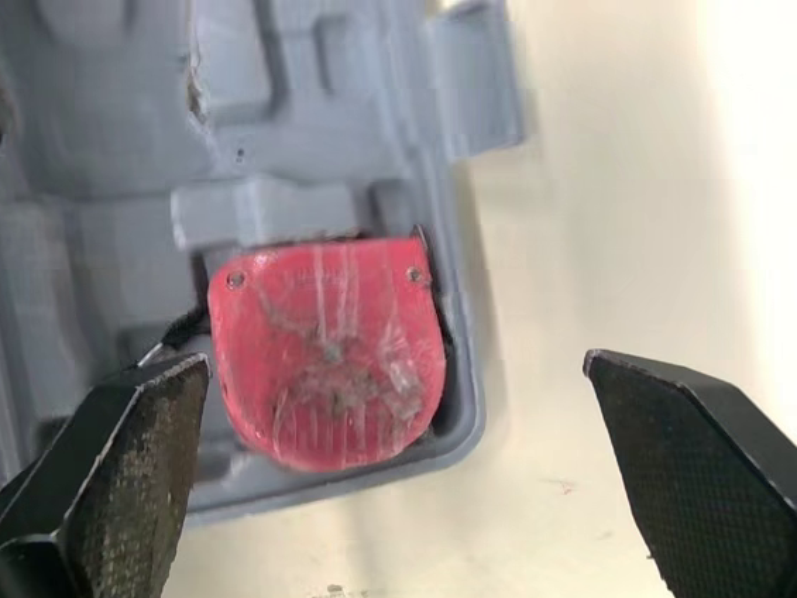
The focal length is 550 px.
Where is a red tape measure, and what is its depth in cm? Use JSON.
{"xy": [325, 365], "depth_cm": 13.9}
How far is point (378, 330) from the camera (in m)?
0.14
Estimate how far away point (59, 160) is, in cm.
14.7
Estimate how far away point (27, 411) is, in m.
0.14
